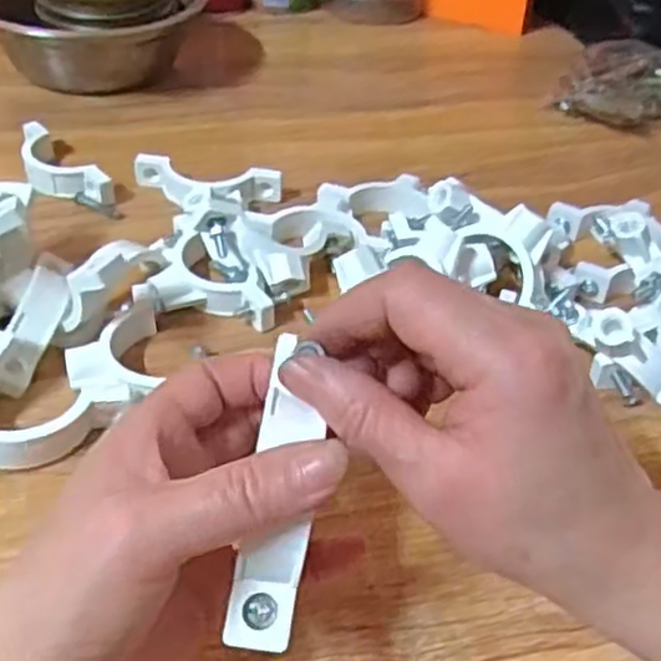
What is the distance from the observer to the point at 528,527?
0.209 m

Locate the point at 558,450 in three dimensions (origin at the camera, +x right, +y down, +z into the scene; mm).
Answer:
(58, 30, 205)

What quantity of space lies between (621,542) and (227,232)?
0.264 meters

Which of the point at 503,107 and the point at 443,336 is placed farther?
the point at 503,107

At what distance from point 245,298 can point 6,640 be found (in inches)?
9.15

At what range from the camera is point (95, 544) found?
0.197m

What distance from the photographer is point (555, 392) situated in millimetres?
204

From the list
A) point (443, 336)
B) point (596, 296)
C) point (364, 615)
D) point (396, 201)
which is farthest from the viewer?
point (396, 201)

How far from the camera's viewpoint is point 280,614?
0.228 metres

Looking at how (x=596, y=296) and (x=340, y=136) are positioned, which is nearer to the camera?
(x=596, y=296)

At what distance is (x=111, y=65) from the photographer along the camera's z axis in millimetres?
577

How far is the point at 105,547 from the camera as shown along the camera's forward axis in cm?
19.6

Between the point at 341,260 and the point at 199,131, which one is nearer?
the point at 341,260

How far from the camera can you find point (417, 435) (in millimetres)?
215

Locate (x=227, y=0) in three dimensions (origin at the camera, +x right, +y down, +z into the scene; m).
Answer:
(-0.093, -0.297, 0.735)

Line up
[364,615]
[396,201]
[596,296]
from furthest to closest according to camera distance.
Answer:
[396,201], [596,296], [364,615]

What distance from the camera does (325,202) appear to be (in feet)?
1.571

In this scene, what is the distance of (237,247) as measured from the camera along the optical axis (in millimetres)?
421

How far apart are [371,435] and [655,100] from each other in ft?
1.686

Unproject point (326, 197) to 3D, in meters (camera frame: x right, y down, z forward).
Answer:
(-0.002, -0.079, 0.482)

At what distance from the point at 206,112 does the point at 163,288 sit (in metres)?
0.229

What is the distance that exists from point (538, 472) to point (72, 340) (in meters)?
0.256

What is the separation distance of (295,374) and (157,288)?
0.199 meters
